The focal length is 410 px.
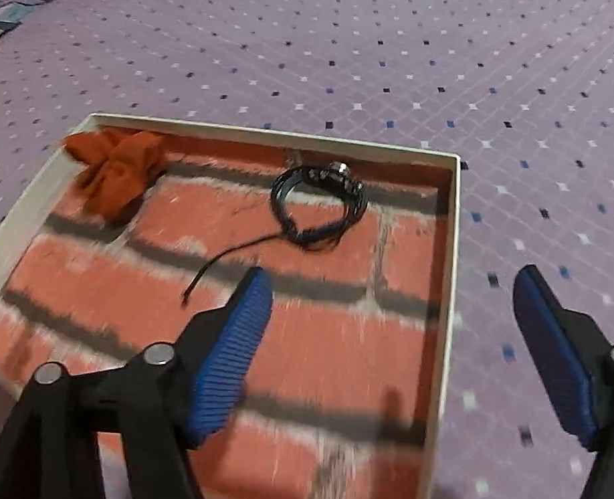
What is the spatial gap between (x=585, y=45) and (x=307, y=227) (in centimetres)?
44.2

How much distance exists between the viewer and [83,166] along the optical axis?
34.6 cm

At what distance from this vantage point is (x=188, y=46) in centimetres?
46.7

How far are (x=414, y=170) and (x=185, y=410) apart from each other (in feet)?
0.803

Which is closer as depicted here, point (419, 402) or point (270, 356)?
point (419, 402)

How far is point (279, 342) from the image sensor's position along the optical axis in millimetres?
237

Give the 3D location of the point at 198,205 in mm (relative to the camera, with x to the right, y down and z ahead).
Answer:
(-82, -30, 305)

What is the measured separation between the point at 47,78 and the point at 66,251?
0.363m

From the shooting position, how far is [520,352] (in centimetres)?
21.2

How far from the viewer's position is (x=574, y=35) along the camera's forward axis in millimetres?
412

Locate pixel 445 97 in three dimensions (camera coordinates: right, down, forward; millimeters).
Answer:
(128, -140, 350)

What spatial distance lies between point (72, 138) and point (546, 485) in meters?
0.381

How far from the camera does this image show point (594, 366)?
2.63 inches

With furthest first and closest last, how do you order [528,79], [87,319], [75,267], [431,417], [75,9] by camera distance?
[75,9], [528,79], [75,267], [87,319], [431,417]

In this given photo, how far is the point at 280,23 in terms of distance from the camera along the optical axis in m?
0.480

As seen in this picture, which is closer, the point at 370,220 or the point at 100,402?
the point at 100,402

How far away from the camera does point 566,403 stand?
2.72 inches

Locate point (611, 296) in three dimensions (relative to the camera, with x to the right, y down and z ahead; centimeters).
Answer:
(19.4, 4.1, 21.7)

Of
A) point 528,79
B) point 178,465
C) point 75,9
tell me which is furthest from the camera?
point 75,9

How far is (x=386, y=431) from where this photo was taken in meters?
0.199

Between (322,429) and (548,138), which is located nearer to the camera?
(322,429)

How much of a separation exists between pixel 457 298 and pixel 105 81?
47.1 centimetres

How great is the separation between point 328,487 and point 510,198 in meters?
0.230
